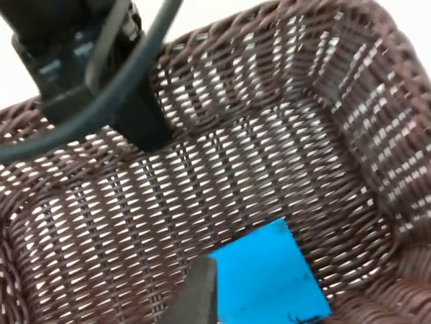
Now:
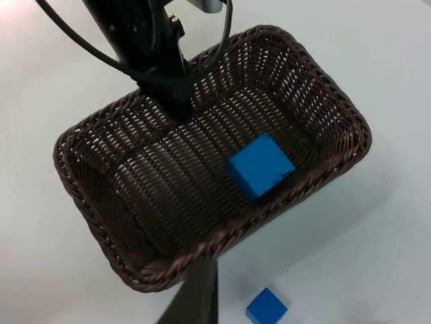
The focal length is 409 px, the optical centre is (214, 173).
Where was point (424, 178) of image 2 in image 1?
out of view
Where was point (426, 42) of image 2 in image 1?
out of view
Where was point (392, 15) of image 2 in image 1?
out of view
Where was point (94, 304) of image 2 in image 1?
out of view
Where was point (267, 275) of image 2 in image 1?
out of view
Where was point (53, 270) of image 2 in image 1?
hidden
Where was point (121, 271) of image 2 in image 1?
out of view
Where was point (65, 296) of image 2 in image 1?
out of view
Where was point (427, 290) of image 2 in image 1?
out of view
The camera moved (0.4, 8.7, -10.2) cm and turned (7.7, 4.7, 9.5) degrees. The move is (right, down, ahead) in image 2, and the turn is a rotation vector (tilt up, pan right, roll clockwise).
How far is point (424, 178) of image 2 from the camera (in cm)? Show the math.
In image 1: out of view, so can't triangulate
Depth ≈ 48.3 cm
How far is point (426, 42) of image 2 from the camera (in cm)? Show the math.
In image 1: out of view, so can't triangulate
Depth ≈ 57.6 cm
